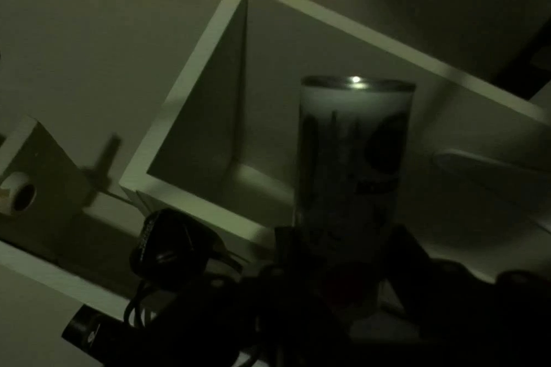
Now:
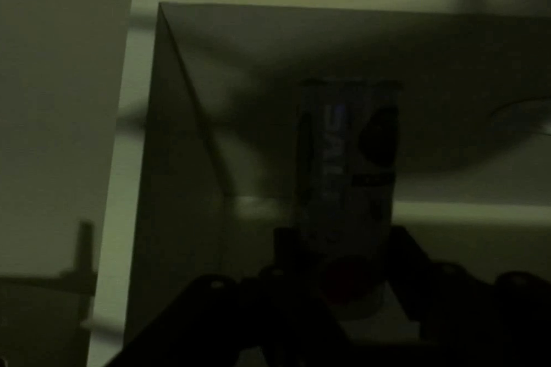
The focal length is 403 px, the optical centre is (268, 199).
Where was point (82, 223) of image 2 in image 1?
[113, 137]
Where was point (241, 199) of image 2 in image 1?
[244, 166]
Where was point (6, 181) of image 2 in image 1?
[71, 82]
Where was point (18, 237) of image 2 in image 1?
[61, 127]
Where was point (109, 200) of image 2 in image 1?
[178, 83]
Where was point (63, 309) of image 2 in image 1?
[76, 189]
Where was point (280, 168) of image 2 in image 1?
[281, 150]
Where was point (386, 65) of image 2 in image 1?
hidden
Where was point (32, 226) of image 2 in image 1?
[75, 123]
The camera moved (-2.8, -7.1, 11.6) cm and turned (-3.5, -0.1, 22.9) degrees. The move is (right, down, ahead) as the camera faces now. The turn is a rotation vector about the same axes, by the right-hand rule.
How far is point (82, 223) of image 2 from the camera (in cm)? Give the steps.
In image 1: (113, 137)
Lens distortion: small
Without the rotation = (113, 137) rotated by (3.5, 0.1, -22.9) degrees = (96, 178)
Disparity in y = 178 - 223 = -45 px
Pixels from centre = 178 - 199 = -21 px
Depth = (focal length · move down - pixels from centre · move ahead) / disparity = (403 · (-7.1) - (-21) · 11.6) / (-45) = (-2861.3 - (-243.6)) / (-45) = -2617.7 / (-45) = 58.2 cm
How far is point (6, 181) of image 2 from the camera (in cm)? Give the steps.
In image 1: (71, 82)
Lens distortion: small
Without the rotation = (71, 82) rotated by (3.5, 0.1, -22.9) degrees = (34, 143)
Disparity in y = 143 - 181 = -38 px
Pixels from centre = 143 - 199 = -56 px
Depth = (focal length · move down - pixels from centre · move ahead) / disparity = (403 · (-7.1) - (-56) · 11.6) / (-38) = (-2861.3 - (-649.6)) / (-38) = -2211.7 / (-38) = 58.2 cm
